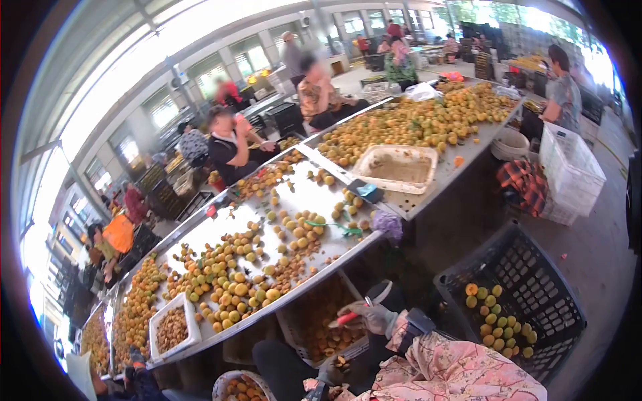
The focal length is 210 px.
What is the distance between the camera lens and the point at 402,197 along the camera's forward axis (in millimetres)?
898

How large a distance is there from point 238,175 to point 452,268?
1.695 metres

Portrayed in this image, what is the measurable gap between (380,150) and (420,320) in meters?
0.911

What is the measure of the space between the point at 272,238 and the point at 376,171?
0.629 metres

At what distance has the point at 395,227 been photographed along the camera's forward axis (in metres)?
0.698

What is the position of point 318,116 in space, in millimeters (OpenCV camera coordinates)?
(-121, -893, 2013)

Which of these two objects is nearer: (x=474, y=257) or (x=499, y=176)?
(x=474, y=257)

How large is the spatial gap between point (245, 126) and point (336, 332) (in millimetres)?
1422

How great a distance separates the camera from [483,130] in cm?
105.7

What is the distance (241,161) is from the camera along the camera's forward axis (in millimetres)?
1441

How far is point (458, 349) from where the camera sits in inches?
10.66

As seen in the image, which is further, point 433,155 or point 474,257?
point 433,155

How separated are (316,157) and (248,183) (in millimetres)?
516

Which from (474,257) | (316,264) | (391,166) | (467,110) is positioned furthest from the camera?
(467,110)

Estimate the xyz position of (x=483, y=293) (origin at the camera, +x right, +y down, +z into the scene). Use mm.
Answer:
(535, 320, 519)

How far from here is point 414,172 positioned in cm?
98.4

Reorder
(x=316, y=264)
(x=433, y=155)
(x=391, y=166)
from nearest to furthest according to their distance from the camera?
(x=316, y=264), (x=433, y=155), (x=391, y=166)

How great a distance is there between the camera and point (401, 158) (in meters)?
1.058

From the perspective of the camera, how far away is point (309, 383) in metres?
0.391

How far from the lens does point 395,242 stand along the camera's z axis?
1.191 m

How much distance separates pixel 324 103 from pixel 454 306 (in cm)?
184.7

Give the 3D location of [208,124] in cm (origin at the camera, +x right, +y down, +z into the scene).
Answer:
(-93.3, -60.0, 129.0)
